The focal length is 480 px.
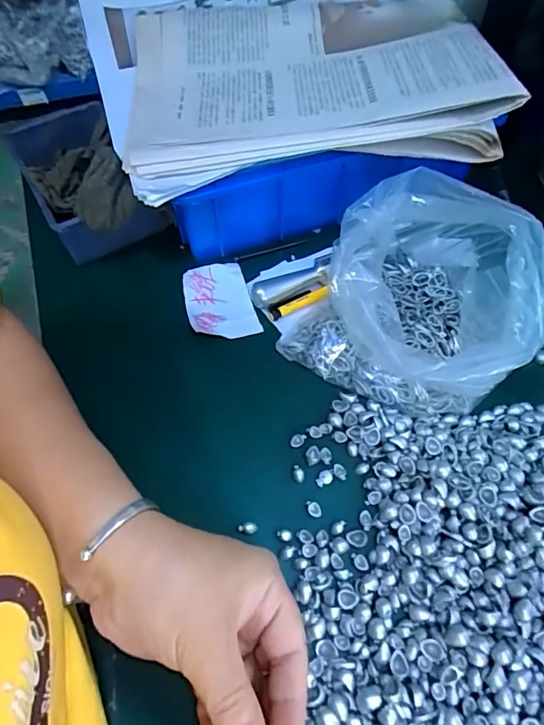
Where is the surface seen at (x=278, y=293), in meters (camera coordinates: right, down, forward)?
(0.005, -0.056, 0.384)

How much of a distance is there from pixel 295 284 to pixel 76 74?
2.146 meters

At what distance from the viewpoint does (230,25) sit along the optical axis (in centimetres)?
40.4

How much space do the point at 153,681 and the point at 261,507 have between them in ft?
0.355

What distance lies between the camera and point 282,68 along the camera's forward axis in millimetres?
384

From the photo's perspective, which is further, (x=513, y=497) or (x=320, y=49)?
(x=320, y=49)

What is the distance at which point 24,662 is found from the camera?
0.609 feet

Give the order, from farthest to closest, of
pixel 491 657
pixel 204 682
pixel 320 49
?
pixel 320 49 → pixel 491 657 → pixel 204 682

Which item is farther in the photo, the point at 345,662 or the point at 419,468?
the point at 419,468

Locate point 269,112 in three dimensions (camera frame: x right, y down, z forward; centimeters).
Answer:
(-0.2, -18.5, 34.6)

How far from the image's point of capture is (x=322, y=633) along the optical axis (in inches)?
11.03

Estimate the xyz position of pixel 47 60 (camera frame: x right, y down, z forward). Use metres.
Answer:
(-0.971, -1.306, 2.008)

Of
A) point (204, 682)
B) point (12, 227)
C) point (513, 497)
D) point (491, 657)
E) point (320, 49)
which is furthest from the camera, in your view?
point (12, 227)

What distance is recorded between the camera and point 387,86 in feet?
1.107

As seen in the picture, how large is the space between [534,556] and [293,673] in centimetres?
16.0

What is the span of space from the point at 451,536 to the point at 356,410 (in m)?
0.098

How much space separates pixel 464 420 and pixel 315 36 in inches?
13.14

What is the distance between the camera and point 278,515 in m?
0.314

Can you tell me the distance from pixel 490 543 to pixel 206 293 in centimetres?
27.0

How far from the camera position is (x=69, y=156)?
1.295 ft

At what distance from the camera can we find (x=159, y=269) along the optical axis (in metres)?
0.411

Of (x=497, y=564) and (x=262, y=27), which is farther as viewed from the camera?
(x=262, y=27)

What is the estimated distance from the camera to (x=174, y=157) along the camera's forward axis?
13.31 inches
